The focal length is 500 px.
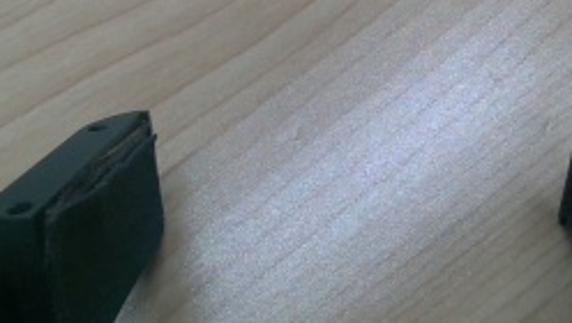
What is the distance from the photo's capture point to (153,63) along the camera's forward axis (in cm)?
11.9

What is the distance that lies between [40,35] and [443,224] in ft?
0.337

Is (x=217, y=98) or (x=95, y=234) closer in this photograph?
(x=95, y=234)

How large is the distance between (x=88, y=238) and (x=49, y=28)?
73mm

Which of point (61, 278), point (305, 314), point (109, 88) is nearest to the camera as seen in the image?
point (61, 278)

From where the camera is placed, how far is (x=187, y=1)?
0.125m

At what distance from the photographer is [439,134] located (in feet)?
0.354

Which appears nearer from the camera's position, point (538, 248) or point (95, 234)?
point (95, 234)

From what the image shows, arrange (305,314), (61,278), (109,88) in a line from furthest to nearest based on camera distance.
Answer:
(109,88)
(305,314)
(61,278)

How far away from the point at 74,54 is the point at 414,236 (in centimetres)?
8.8

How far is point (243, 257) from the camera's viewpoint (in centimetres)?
10.0

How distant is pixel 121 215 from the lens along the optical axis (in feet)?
0.264

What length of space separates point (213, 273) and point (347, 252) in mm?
26

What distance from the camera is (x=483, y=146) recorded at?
10.6cm

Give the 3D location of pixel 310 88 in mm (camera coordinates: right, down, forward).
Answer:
(6, -17, 114)

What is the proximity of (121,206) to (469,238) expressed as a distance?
6.6 centimetres

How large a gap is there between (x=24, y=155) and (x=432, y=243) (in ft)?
0.287

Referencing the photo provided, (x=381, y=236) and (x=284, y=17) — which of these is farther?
(x=284, y=17)

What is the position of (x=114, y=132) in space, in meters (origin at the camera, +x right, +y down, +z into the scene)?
(-0.027, -0.005, 0.083)

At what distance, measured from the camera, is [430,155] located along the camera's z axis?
0.106 m

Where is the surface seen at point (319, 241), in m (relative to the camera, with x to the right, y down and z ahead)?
(0.007, 0.016, 0.101)

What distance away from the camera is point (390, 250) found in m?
0.099

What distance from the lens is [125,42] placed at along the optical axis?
122mm
